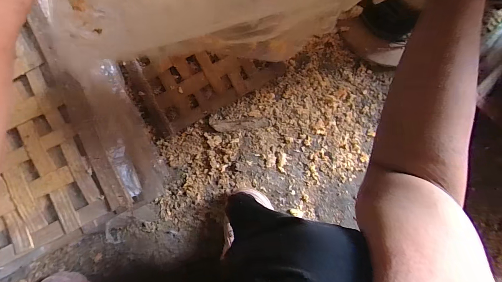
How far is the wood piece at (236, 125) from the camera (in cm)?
63.8
